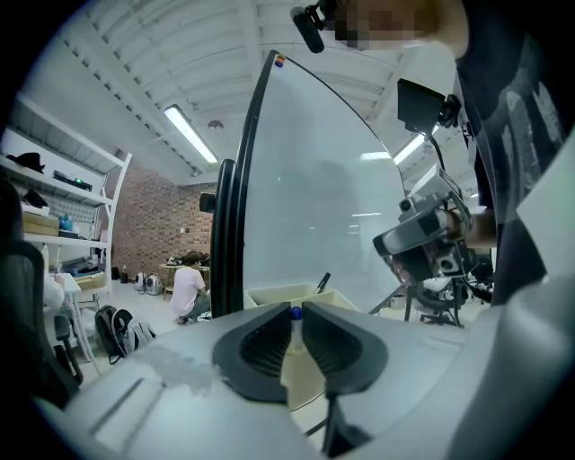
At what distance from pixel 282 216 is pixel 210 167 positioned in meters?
3.258

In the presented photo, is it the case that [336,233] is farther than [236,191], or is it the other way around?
[336,233]

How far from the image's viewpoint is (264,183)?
0.654 ft

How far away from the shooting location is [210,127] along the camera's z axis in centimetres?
127.0

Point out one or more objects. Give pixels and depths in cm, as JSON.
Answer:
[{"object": "person", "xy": [188, 288], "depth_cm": 139.9}]

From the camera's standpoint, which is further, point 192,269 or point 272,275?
point 192,269

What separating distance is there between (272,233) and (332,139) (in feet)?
1.101

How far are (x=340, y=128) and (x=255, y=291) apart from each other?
526 mm

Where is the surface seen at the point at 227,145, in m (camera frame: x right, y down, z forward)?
(-1.129, -1.581, 2.016)

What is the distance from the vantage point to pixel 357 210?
1.189 feet

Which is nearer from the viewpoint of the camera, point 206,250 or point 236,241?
point 236,241

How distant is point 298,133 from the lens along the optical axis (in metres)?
0.257

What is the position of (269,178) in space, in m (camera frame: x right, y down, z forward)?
(-0.036, -0.089, 0.205)

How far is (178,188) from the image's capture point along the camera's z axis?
2.511 meters

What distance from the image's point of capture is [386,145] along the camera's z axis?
6.198 ft

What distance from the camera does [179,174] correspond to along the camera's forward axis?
226.2 cm

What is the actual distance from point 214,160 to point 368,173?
232.1 cm

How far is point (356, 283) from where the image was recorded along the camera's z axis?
1.082 ft
